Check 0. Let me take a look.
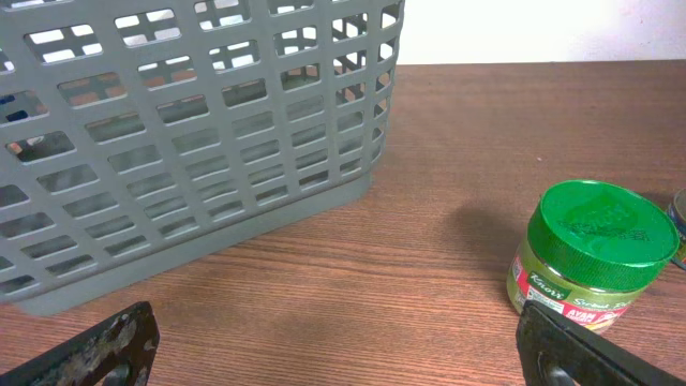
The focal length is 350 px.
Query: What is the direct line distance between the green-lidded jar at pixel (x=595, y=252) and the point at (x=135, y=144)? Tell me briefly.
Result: Around 25.8 cm, point to point.
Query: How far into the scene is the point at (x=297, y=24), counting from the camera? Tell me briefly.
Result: Depth: 17.9 cm.
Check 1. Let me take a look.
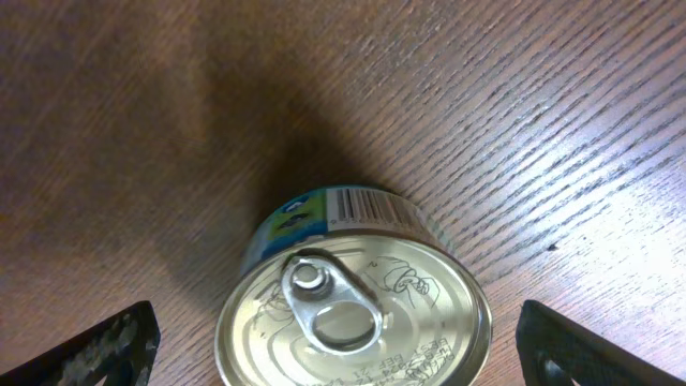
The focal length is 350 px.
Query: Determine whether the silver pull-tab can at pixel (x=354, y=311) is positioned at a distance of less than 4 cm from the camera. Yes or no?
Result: no
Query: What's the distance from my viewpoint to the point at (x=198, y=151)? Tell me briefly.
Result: Roughly 10.6 cm from the viewpoint.
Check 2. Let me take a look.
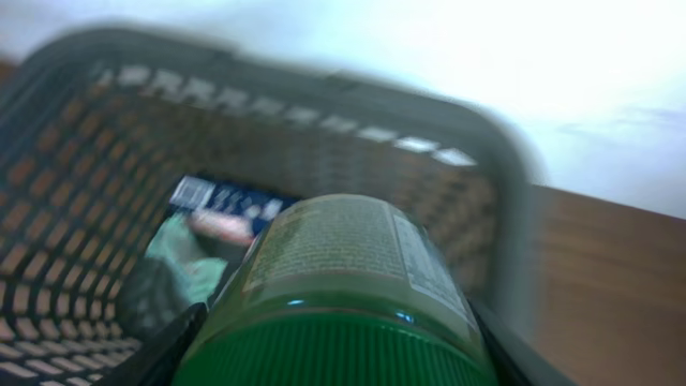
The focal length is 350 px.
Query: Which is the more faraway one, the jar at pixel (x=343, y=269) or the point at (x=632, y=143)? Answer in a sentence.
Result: My answer is the point at (x=632, y=143).
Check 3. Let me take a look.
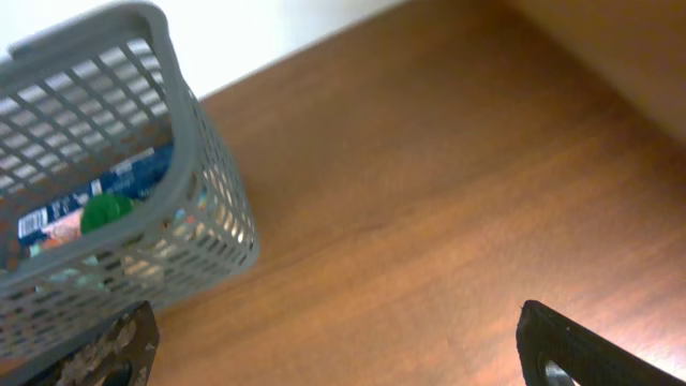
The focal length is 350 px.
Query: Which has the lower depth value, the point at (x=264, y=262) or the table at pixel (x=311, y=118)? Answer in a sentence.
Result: Pretty sure it's the point at (x=264, y=262).
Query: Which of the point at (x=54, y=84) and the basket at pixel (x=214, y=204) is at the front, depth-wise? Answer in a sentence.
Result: That would be the basket at pixel (x=214, y=204).
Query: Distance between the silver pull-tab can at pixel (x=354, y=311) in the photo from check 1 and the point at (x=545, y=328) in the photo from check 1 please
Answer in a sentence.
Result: That's roughly 4.5 cm.
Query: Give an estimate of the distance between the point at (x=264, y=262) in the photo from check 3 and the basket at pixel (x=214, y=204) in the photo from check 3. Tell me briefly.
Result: Estimated: 19.4 cm.
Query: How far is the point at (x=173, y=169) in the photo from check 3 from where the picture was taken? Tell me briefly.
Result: Estimated at 27.5 cm.
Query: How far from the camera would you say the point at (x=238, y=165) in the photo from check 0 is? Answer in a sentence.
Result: The depth is 24.4 cm.
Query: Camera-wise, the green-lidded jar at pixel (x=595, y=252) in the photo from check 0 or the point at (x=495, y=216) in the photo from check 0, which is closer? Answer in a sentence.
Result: I'd say the green-lidded jar at pixel (x=595, y=252) in the photo from check 0.
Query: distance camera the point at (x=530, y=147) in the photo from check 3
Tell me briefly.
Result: Close to 52.6 cm.
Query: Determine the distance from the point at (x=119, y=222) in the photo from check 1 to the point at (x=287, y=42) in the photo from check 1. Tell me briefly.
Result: approx 8.0 cm
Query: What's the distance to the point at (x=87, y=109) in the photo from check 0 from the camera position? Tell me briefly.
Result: About 17.4 cm.
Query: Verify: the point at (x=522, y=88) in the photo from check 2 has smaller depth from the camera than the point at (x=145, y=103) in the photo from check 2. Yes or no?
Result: no
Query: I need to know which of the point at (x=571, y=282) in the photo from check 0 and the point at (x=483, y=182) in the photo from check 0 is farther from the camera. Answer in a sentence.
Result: The farther one is the point at (x=483, y=182) in the photo from check 0.
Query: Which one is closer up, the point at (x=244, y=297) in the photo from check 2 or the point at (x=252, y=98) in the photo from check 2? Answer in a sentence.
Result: The point at (x=244, y=297) in the photo from check 2 is closest.
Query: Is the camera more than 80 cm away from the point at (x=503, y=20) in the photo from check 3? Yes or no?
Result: no
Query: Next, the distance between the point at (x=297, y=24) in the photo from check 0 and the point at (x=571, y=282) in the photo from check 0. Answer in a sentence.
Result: It comes to 20.4 cm.
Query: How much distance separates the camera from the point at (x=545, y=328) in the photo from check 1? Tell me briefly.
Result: Maybe 7.6 cm.
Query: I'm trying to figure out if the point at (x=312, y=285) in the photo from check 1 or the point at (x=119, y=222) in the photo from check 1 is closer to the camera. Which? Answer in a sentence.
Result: The point at (x=312, y=285) in the photo from check 1 sits closer.
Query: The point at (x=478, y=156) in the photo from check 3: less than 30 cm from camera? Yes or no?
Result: no
